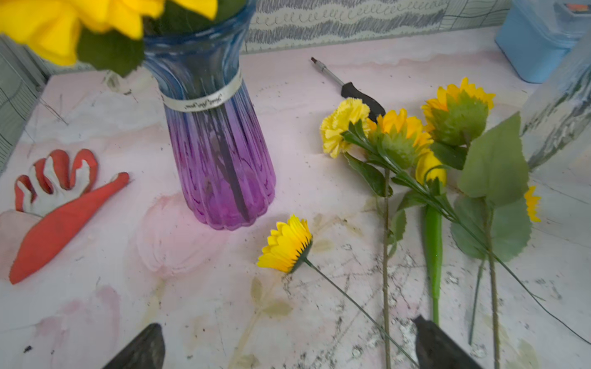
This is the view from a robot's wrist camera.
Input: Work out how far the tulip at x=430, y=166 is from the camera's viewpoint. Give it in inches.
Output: Roughly 13.3 inches
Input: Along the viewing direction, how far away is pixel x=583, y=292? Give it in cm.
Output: Roughly 29.2 centimetres
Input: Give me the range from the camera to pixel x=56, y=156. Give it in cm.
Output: Roughly 36.2 centimetres
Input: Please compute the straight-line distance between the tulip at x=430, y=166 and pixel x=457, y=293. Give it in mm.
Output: Roughly 133 millimetres
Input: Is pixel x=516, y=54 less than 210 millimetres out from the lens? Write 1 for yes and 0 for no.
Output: 0
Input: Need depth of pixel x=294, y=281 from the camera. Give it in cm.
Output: Roughly 29.6 centimetres
